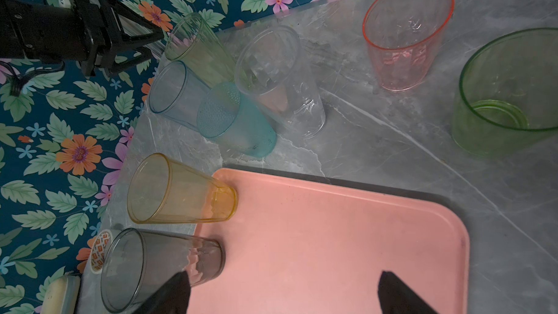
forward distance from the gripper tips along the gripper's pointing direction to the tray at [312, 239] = 149 mm
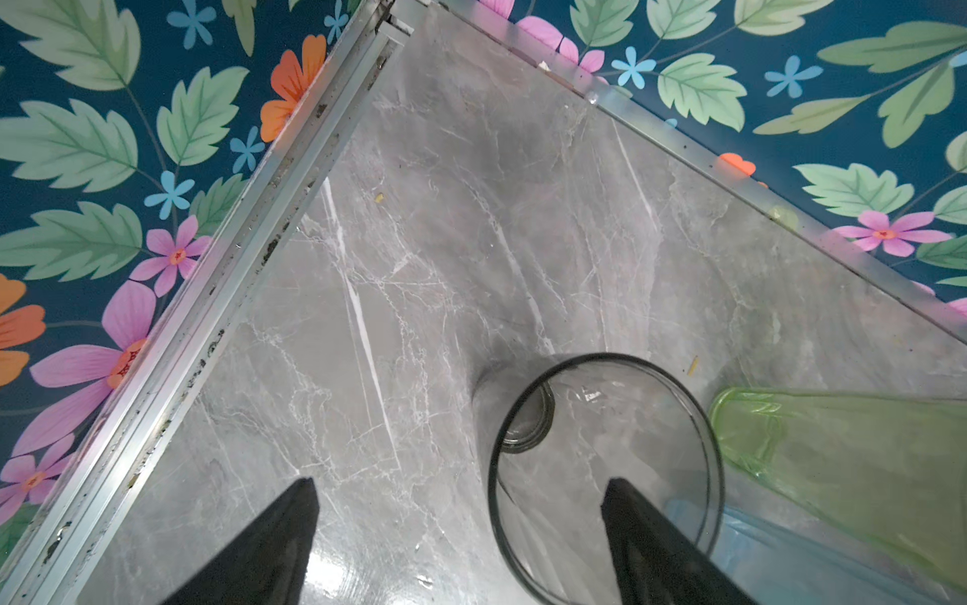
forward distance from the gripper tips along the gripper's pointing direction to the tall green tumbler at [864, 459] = 60 mm
